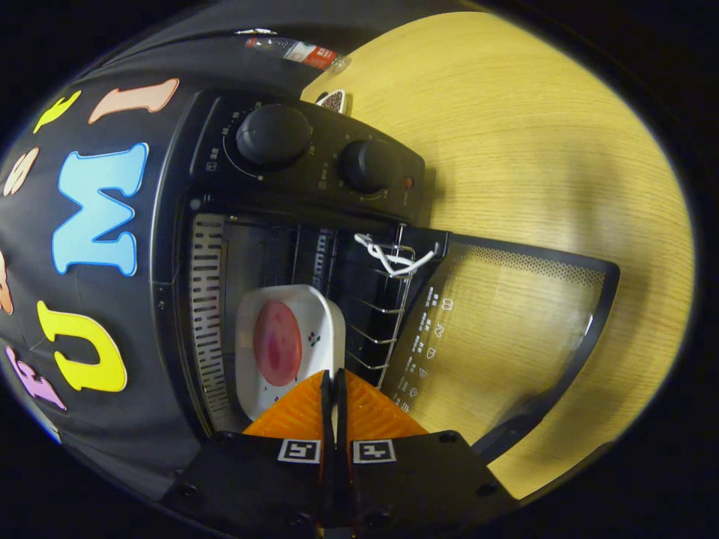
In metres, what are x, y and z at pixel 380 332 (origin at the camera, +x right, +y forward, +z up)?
(0.015, 0.164, -0.051)

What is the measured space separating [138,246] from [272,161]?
0.523 meters

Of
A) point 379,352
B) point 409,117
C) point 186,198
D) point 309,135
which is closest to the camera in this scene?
point 186,198

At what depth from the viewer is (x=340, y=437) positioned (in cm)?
6.7

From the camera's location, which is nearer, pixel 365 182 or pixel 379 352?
pixel 365 182

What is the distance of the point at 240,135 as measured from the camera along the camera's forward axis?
3.37 inches

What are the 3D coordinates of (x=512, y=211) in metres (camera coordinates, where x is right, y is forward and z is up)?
(0.103, 0.132, 0.044)

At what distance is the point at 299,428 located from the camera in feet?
0.243

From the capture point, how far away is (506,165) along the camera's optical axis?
132mm

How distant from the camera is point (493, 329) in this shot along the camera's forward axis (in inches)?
5.31

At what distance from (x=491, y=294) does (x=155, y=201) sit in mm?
198

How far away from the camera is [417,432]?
0.235 ft

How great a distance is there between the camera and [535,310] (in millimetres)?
115

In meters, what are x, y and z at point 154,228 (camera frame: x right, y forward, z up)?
(-0.092, 0.078, 0.022)

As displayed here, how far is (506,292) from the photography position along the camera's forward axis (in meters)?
0.132

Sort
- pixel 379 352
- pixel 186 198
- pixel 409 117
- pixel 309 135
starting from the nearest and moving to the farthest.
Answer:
pixel 186 198
pixel 309 135
pixel 379 352
pixel 409 117

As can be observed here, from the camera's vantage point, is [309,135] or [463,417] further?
[463,417]

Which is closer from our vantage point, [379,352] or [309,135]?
[309,135]

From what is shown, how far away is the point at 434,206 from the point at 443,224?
0.019 m

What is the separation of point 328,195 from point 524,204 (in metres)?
0.127

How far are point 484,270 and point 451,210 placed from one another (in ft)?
0.188

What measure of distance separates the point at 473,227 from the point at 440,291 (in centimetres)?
5.8

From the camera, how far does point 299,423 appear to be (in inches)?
3.08
